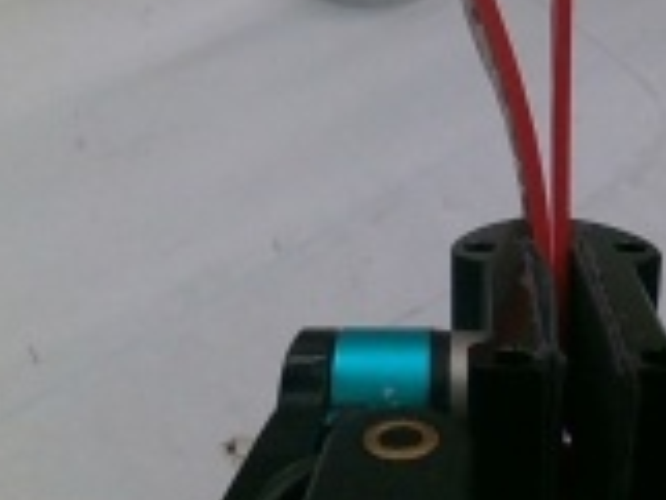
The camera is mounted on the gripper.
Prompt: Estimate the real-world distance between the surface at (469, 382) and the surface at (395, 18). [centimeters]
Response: 23.6 cm

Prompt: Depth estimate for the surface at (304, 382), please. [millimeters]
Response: 88 mm

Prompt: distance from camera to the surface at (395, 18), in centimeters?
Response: 29.9 cm

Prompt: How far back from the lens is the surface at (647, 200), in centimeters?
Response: 24.5 cm

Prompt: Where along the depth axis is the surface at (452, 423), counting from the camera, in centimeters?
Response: 7.4 cm

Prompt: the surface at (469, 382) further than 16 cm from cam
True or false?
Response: false

